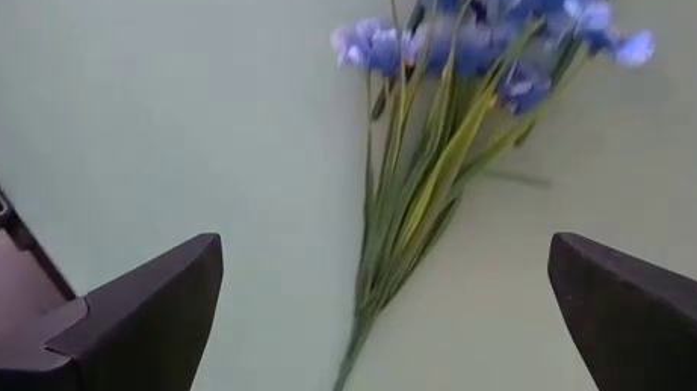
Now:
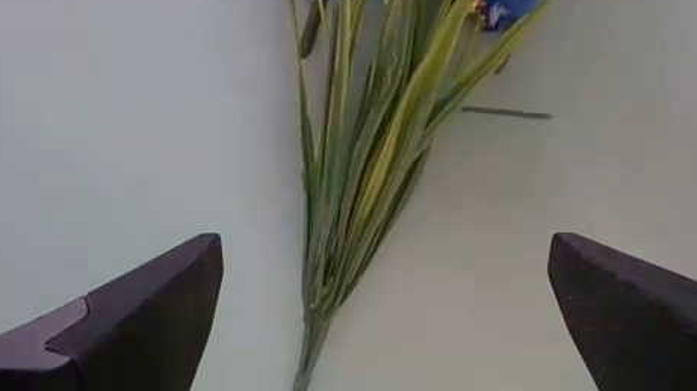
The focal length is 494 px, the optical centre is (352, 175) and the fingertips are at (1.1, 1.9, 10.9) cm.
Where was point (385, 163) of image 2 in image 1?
[423, 204]
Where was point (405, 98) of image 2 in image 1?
[441, 159]
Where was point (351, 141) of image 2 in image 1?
[400, 186]
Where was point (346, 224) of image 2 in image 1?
[391, 247]
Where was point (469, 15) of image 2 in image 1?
[491, 106]
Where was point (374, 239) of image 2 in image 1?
[412, 261]
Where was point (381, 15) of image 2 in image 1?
[428, 101]
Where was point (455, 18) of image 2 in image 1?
[479, 109]
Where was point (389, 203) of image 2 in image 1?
[425, 234]
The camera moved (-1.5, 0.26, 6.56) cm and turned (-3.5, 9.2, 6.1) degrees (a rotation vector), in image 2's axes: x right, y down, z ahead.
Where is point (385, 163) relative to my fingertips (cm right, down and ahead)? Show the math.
Same point in image 1: (423, 204)
Lens distortion: small
Without the rotation = (423, 204) rotated by (3.5, -9.2, -6.1) degrees = (344, 170)
Parallax in x = 344 - 385 = -41 px
Pixels from centre = 344 - 352 = -8 px
Depth = (focal length * move right - pixels from centre * move ahead) / parallax = (494 * (-1.5) - (-8) * 6.56) / (-41) = (-741 - (-52.48)) / (-41) = -688.52 / (-41) = 16.8 cm
Right of the camera = (x - centre x) * depth / focal length = (385 - 352) * 16.8 / 494 = 1.1 cm
Down from the camera = (y - centre y) * depth / focal length = (163 - 175) * 16.8 / 494 = -0.4 cm
Offset = (right, down, depth) - fingertips = (1.1, -0.4, 16.8) - (1.1, 1.9, 10.9) = (0.0, -2.3, 5.9) cm
Would the fingertips close on that exact spot? no
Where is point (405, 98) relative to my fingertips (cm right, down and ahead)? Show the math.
Same point in image 1: (441, 159)
Lens distortion: small
Without the rotation = (441, 159) rotated by (3.5, -9.2, -6.1) degrees = (357, 124)
Parallax in x = 357 - 405 = -48 px
Pixels from centre = 357 - 352 = 5 px
Depth = (focal length * move right - pixels from centre * move ahead) / parallax = (494 * (-1.5) - 5 * 6.56) / (-48) = (-741 - 32.8) / (-48) = -773.8 / (-48) = 16.1 cm
Right of the camera = (x - centre x) * depth / focal length = (405 - 352) * 16.1 / 494 = 1.7 cm
Down from the camera = (y - centre y) * depth / focal length = (98 - 175) * 16.1 / 494 = -2.5 cm
Offset = (right, down, depth) - fingertips = (1.7, -2.5, 16.1) - (1.1, 1.9, 10.9) = (0.6, -4.4, 5.2) cm
Would the fingertips close on that exact spot? no
